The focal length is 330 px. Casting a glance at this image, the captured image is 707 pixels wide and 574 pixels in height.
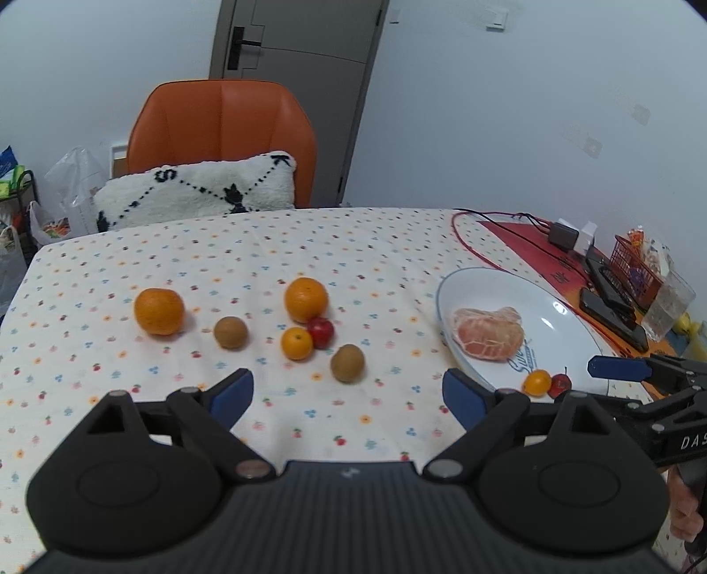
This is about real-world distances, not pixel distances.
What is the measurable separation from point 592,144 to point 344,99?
4.603 feet

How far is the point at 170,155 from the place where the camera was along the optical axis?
2.099 feet

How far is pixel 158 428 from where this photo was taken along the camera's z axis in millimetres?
79

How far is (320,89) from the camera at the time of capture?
1.57m

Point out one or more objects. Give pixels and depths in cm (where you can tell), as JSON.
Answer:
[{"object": "white cushion", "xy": [199, 190], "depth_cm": 62.6}, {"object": "small orange fruit", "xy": [297, 343], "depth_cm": 24.5}, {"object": "orange chair", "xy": [221, 137], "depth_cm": 72.6}, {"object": "white plate", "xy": [564, 312], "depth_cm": 33.5}, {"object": "small red fruit", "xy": [560, 384], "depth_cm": 25.3}, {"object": "small red basket", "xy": [636, 265]}]

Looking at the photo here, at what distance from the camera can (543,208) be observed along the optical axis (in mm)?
904

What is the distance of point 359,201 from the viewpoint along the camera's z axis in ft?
6.33

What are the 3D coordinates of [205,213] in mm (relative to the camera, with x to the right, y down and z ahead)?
(-311, -175, 644)

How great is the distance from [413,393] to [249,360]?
0.436 feet

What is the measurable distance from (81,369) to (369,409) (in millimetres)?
233

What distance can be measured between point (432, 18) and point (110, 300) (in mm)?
1664

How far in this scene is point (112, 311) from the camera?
0.24 meters

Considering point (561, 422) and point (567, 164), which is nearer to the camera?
point (561, 422)

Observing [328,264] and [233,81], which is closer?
[328,264]

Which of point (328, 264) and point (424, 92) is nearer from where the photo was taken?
point (328, 264)

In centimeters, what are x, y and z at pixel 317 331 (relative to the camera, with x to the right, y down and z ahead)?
(-2.6, 3.0, 26.2)

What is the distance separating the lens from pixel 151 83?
3.728 feet

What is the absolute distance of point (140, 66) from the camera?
3.431ft
